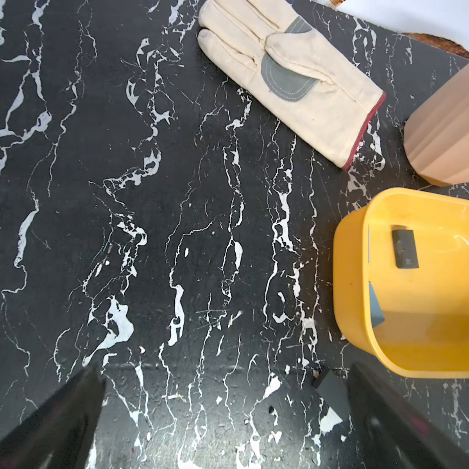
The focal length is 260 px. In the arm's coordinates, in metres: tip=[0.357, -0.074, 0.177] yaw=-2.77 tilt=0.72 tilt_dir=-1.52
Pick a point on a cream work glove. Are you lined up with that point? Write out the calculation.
Cream work glove: at (260, 43)
Spot straight below the gripper: (182, 321)
Error right in the picture ≈ 0.082 m
Error up in the picture ≈ 0.298 m
Picture right, in the arm's axes = (cos(yaw), sin(yaw)) = (cos(-2.77), sin(-2.77)) = (-0.932, -0.363)
Picture up, in the arm's axes = (-sin(yaw), cos(yaw)) = (0.363, -0.932)
Move = error right * picture right + error up * picture up = 0.082 * (-0.932, -0.363) + 0.298 * (0.363, -0.932) = (0.032, -0.308) m
New position = tip + move = (0.357, -0.074) + (0.032, -0.308) = (0.389, -0.382) m
Distance to move = sqrt(0.032^2 + (-0.308)^2) = 0.310 m
Lined up (within 0.02 m)? 0.310 >= 0.02, so no
